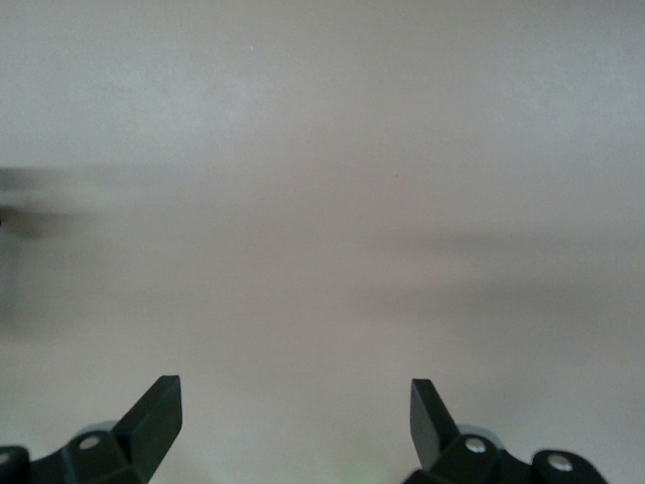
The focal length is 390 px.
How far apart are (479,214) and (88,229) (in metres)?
0.549

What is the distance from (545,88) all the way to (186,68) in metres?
0.457

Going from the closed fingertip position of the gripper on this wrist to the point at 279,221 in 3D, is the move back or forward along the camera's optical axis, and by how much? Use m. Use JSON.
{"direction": "forward", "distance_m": 0.378}

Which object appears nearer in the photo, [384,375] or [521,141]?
[521,141]

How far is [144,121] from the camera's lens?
514 millimetres

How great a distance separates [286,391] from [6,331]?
1.447ft

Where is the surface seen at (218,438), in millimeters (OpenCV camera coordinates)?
(-174, 317, 632)

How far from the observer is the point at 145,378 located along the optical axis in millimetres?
609

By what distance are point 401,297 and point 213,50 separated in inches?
16.36

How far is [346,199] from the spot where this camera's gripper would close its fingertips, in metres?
0.389

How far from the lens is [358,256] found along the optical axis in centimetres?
55.0

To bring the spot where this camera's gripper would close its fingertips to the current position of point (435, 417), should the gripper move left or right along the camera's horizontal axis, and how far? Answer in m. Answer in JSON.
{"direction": "right", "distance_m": 0.044}

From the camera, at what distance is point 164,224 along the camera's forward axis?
0.547 metres

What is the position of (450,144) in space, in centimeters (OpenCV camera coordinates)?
(16.5, -13.0, 51.0)

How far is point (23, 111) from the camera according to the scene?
515mm

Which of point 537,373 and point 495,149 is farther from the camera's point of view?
point 537,373

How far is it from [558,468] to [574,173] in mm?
524

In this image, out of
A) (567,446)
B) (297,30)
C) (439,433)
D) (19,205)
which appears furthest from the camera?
(567,446)

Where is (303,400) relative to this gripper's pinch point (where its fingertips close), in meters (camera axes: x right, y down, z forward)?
(-0.022, 0.187, 0.446)

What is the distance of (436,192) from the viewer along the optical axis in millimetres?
525

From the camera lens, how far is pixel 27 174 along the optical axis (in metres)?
0.535

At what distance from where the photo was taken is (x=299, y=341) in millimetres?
585

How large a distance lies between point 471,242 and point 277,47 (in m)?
0.362

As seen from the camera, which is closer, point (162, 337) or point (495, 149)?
point (495, 149)

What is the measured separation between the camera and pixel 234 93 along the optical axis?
0.502m

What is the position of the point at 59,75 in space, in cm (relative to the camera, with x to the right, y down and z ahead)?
(-34.5, -21.9, 50.2)

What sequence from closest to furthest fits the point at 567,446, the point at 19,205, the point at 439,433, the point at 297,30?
the point at 439,433 < the point at 297,30 < the point at 19,205 < the point at 567,446
